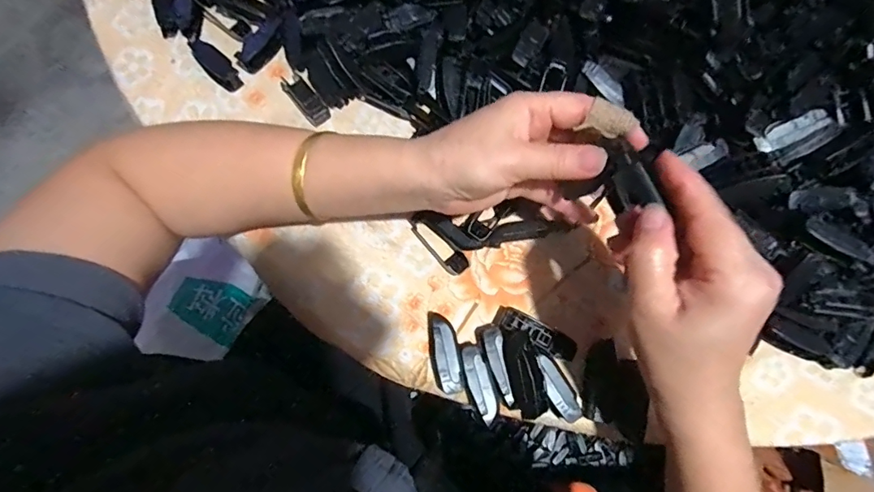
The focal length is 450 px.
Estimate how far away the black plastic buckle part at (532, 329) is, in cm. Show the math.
Endpoints: (496, 312), (575, 354)
Physical size ~ 6.4 cm
Apparent size = sqrt((575 - 496)**2 + (354 - 312)**2) = 89 px
Distance from the camera = focal length * physical size / apparent size = 450 * 6.4 / 89 = 32.4 cm
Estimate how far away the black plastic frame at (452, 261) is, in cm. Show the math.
Endpoints: (410, 218), (464, 272)
Physical size ~ 5.8 cm
Apparent size = sqrt((464 - 410)**2 + (272 - 218)**2) = 76 px
Distance from the camera = focal length * physical size / apparent size = 450 * 5.8 / 76 = 34.3 cm
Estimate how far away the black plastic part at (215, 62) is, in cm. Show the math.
Endpoints: (189, 41), (237, 90)
Physical size ~ 5.7 cm
Apparent size = sqrt((237 - 189)**2 + (90 - 41)**2) = 69 px
Distance from the camera = focal length * physical size / apparent size = 450 * 5.7 / 69 = 37.2 cm
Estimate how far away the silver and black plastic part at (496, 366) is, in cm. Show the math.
Endpoints: (487, 324), (512, 408)
Physical size ~ 6.1 cm
Apparent size = sqrt((512 - 487)**2 + (408 - 324)**2) = 88 px
Distance from the camera = focal length * physical size / apparent size = 450 * 6.1 / 88 = 31.2 cm
